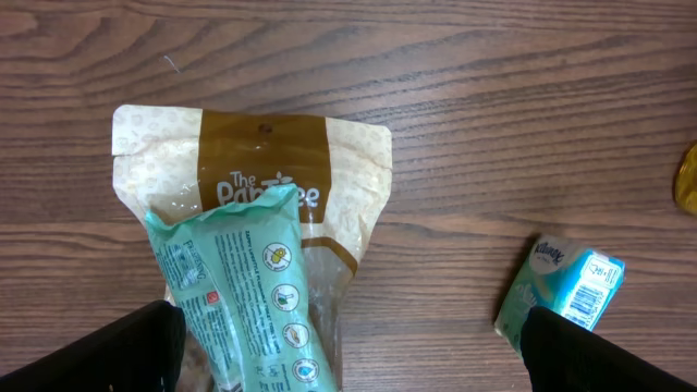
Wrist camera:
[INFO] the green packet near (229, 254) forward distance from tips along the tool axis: 6.0 centimeters
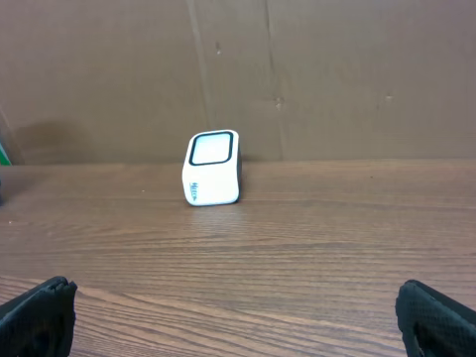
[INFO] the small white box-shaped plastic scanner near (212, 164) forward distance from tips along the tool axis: 40.7 centimeters
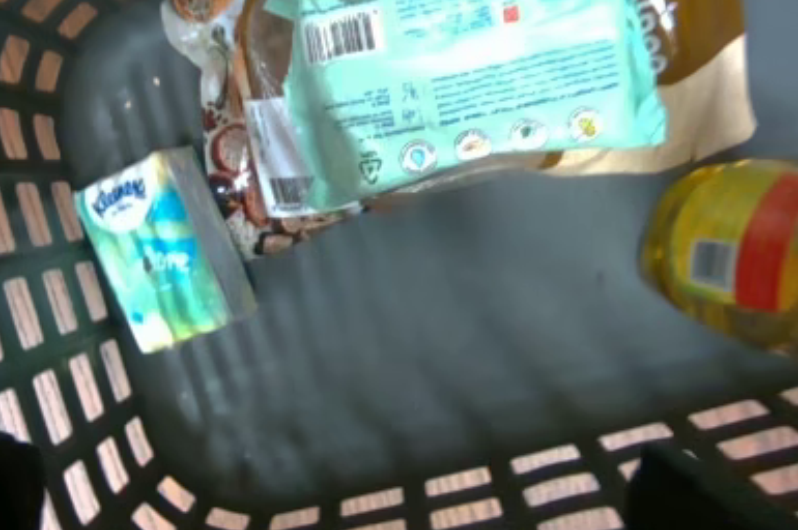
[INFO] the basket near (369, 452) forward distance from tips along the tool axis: 15.5 centimeters
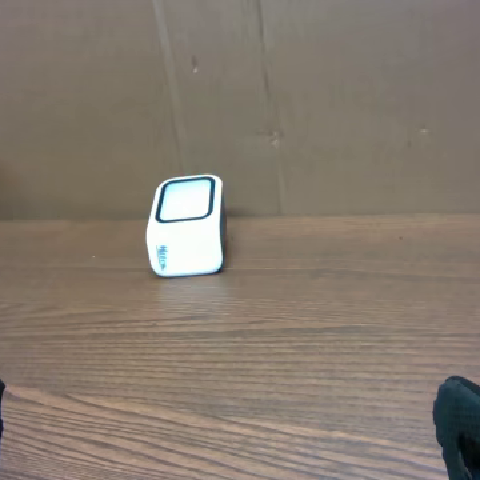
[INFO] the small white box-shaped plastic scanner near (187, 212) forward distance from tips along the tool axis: 42.1 centimeters
